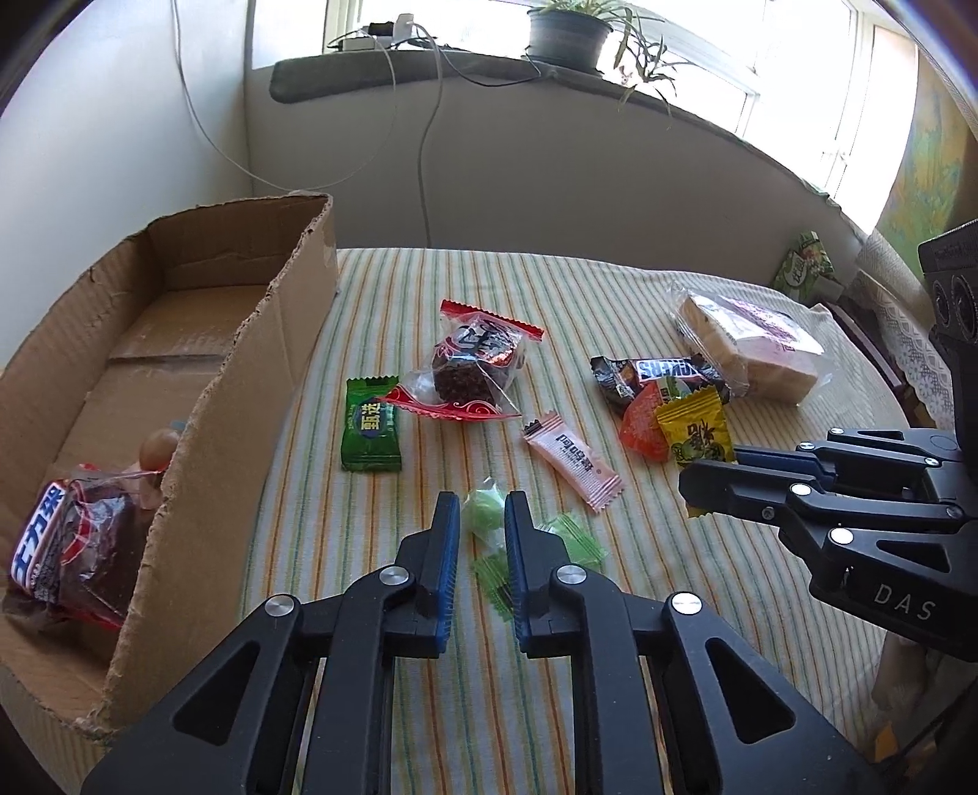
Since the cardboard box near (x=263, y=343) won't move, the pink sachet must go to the left in the image to meet it.
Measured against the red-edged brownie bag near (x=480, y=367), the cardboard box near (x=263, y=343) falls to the left in the image.
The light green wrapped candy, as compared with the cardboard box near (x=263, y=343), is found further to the right in the image.
